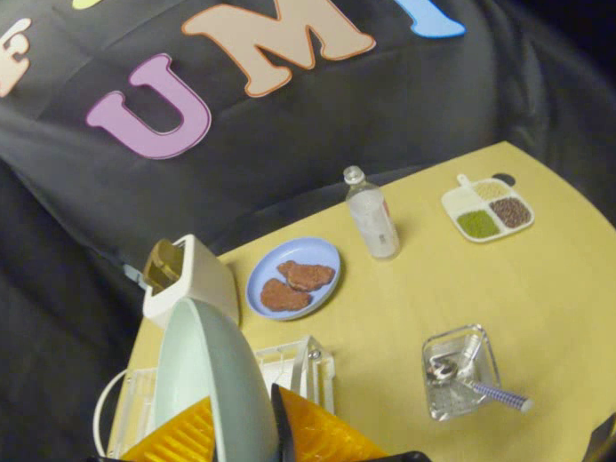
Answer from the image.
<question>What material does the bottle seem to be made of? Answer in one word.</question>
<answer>Plastic</answer>
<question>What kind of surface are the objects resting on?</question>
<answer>A light yellow tabletop</answer>
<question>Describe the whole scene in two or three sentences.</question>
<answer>A gripper with orange fingers holds a pale green plate above a light yellow table. On the table are a white toaster with bread-like slices, a blue plate with two brown pieces that look like meat, a clear bottle, a divided white dish with small colored contents, a clear container with a utensil in it, and a white rack. Behind the table hangs a dark cloth decorated with large colorful letters.</answer>
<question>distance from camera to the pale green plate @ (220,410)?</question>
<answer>3.0 inches</answer>
